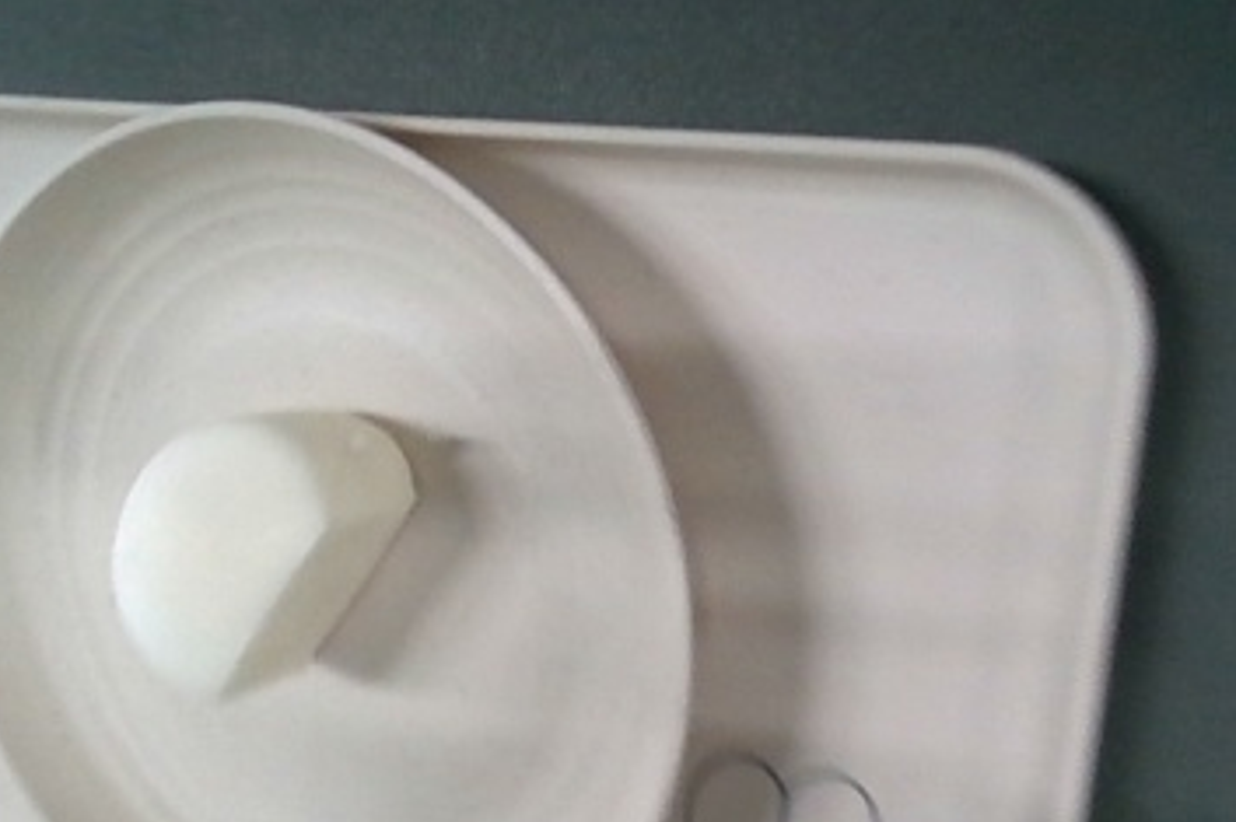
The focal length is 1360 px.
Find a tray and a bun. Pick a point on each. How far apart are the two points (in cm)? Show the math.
Tray: pixel (947, 484), depth ~ 25.0 cm
Bun: pixel (250, 557), depth ~ 26.5 cm
Gap across the image ~ 13.4 cm
Depth gap = 26.5 - 25.0 = 1.5 cm
Straight-line distance = sqrt(gap across the image**2 + depth gap**2) = sqrt(13.4**2 + 1.5**2) = 13.5 cm
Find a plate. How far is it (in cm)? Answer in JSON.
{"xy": [512, 764], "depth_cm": 30.2}
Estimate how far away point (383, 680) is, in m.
0.312
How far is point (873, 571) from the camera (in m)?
0.260
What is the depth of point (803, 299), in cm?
25.3
